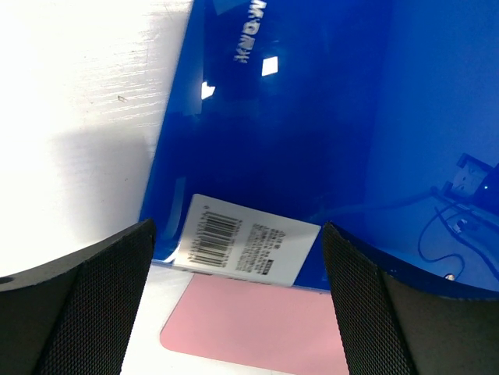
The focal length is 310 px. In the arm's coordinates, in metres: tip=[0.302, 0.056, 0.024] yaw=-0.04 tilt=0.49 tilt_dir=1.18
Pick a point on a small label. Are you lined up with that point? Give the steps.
Small label: pixel (229, 240)
Spot straight below the gripper: (231, 209)
Error right in the picture ≈ -0.001 m
Error up in the picture ≈ -0.019 m
Picture right, in the arm's axes = (cos(yaw), sin(yaw)) = (cos(-0.04), sin(-0.04)) = (0.999, -0.040)
Picture up, in the arm's axes = (-sin(yaw), cos(yaw)) = (0.040, 0.999)
Move = error right × picture right + error up × picture up = -0.001 × (0.999, -0.040) + (-0.019) × (0.040, 0.999) = (-0.002, -0.019) m
Target = tip + move = (0.302, 0.056) + (-0.002, -0.019) = (0.300, 0.037) m
Distance to move = √((-0.002)² + (-0.019)²) = 0.019 m
Lined up (within 0.02 m)? 0.019 < 0.02, so yes
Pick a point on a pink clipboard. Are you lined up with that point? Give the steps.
Pink clipboard: pixel (277, 328)
Spot straight below the gripper: (231, 209)
Error right in the picture ≈ 0.032 m
Error up in the picture ≈ -0.100 m
Picture right, in the arm's axes = (cos(yaw), sin(yaw)) = (cos(-0.04), sin(-0.04)) = (0.999, -0.040)
Picture up, in the arm's axes = (-sin(yaw), cos(yaw)) = (0.040, 0.999)
Move = error right × picture right + error up × picture up = 0.032 × (0.999, -0.040) + (-0.100) × (0.040, 0.999) = (0.028, -0.101) m
Target = tip + move = (0.302, 0.056) + (0.028, -0.101) = (0.330, -0.045) m
Distance to move = √(0.028² + (-0.101)²) = 0.105 m
Lined up (within 0.02 m)? 0.105 ≥ 0.02, so no
